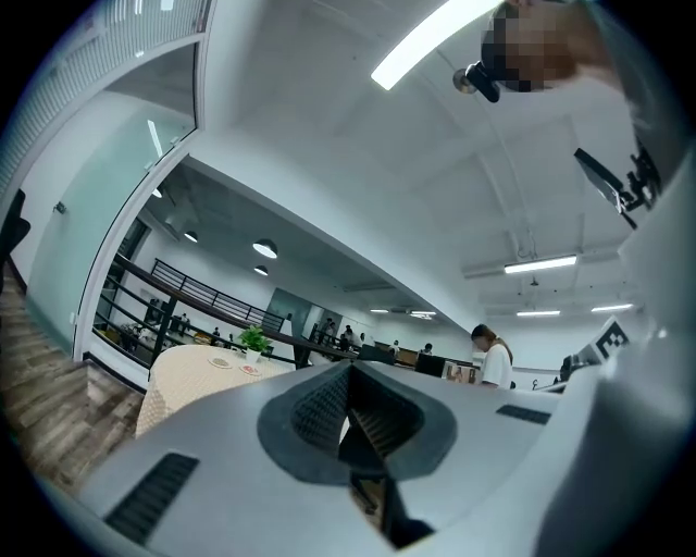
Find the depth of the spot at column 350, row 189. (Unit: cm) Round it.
Roughly 204 centimetres from the viewpoint.
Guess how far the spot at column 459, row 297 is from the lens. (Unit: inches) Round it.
It's roughly 137 inches from the lens.
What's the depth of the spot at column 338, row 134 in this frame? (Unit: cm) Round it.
It's roughly 198 centimetres from the lens.
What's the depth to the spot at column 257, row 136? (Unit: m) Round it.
Roughly 1.41 metres.
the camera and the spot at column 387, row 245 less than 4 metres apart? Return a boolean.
true
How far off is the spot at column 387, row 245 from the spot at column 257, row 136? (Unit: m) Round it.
2.19 metres or so.
